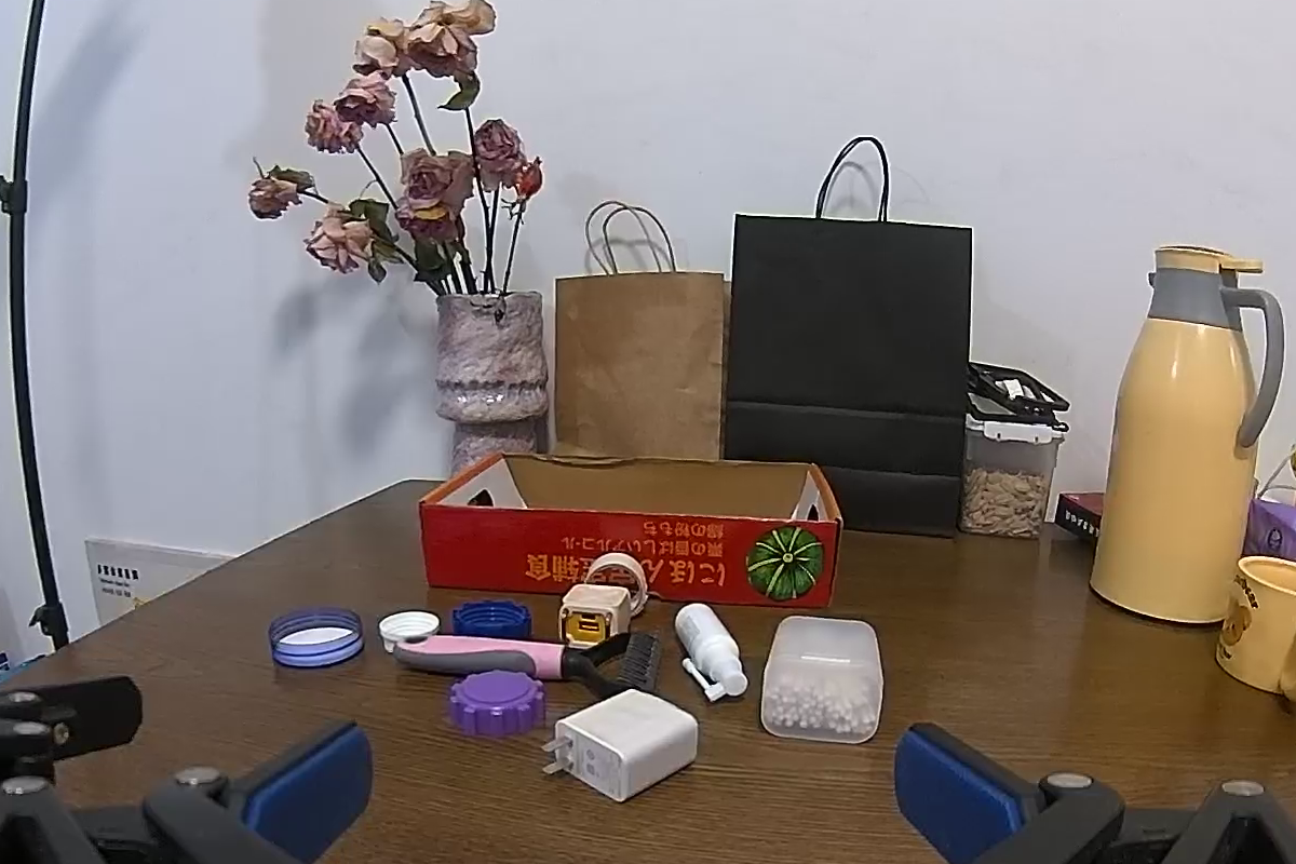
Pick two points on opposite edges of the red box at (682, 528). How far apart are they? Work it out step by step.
Physical span ≈ 32.6 cm
Edges: (420, 514), (838, 537)
Span in pixels = √((838 - 420)² + (537 - 514)²) = 419 px
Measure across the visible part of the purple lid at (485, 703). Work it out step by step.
Physical span ≈ 5.3 cm
Edges: (449, 703), (544, 703)
Span in pixels = 544 - 449 = 95 px
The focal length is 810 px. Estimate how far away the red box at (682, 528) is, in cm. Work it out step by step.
Depth = focal length × physical span / span in pixels = 810 × 32.6 / 419 = 63.0 cm
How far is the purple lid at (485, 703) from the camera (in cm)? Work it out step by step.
Depth = focal length × physical span / span in pixels = 810 × 5.3 / 95 = 45.2 cm
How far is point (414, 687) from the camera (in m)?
0.47
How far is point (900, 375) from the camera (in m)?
0.79
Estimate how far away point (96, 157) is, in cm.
107.1
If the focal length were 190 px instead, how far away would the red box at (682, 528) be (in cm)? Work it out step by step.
Depth = focal length × physical span / span in pixels = 190 × 32.6 / 419 = 14.8 cm
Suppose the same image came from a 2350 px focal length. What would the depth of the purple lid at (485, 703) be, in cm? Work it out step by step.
Depth = focal length × physical span / span in pixels = 2350 × 5.3 / 95 = 131.1 cm
